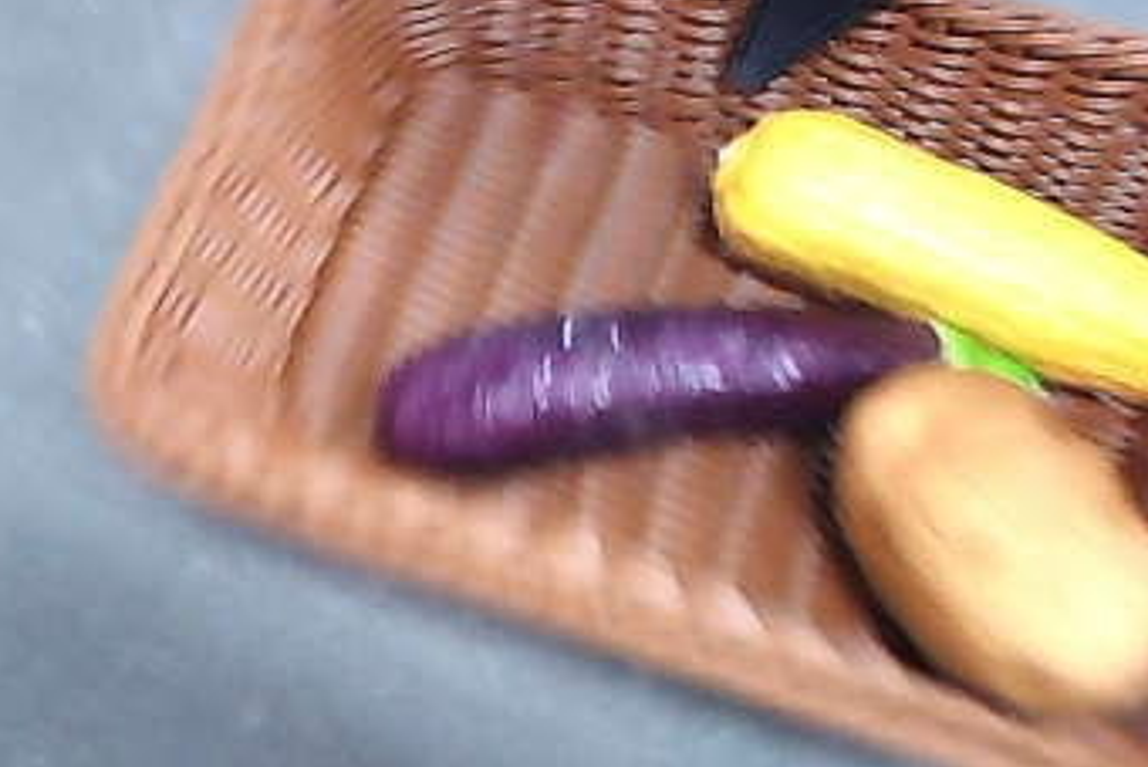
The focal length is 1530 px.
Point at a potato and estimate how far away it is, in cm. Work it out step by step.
Pixel: (1007, 538)
Edge pixels: (892, 376), (1117, 714)
Apparent size = √((1117 - 892)² + (714 - 376)²) = 406 px
Actual size ≈ 10.8 cm
Distance = focal length · actual size / apparent size = 1530 · 10.8 / 406 = 40.7 cm
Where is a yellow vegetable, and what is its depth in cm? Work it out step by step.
Pixel: (963, 255)
Edge pixels: (936, 330), (1005, 184)
Apparent size = √((1005 - 936)² + (330 - 184)²) = 161 px
Actual size ≈ 4.6 cm
Distance = focal length · actual size / apparent size = 1530 · 4.6 / 161 = 43.7 cm
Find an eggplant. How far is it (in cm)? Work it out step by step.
Pixel: (633, 383)
Edge pixels: (376, 417), (934, 338)
Apparent size = √((934 - 376)² + (417 - 338)²) = 564 px
Actual size ≈ 16.5 cm
Distance = focal length · actual size / apparent size = 1530 · 16.5 / 564 = 44.8 cm
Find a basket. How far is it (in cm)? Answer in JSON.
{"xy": [295, 255], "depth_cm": 49.6}
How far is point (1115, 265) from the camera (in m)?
0.446
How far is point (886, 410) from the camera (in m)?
0.424
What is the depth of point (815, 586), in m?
0.472
